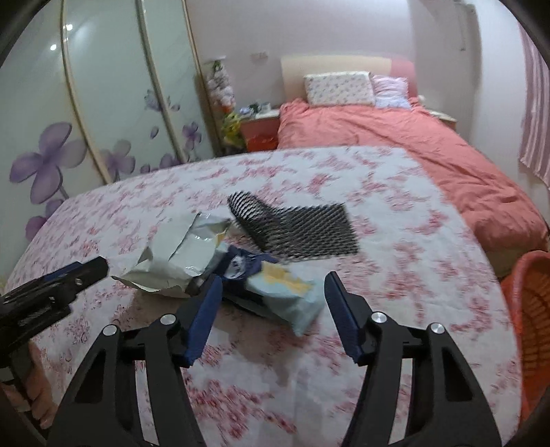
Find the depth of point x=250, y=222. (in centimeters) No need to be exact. Estimated at 23 cm.
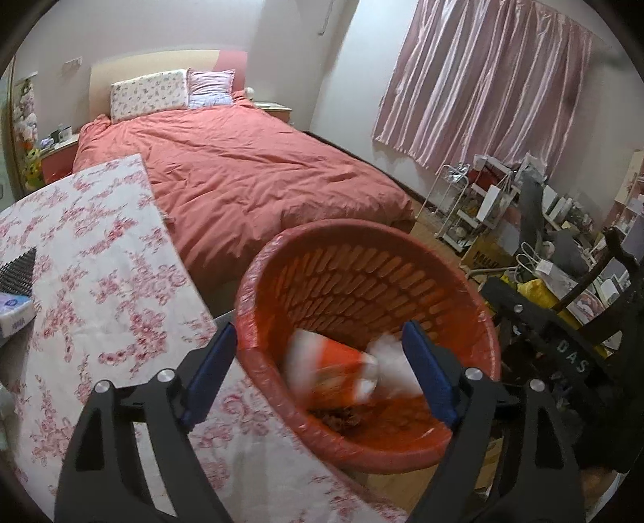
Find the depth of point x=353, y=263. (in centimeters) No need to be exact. Estimated at 33 cm.
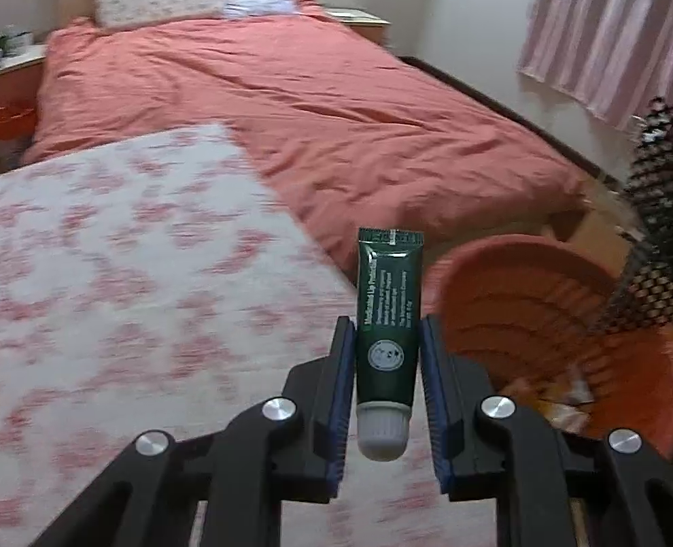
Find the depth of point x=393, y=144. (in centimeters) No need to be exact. Estimated at 99 cm.
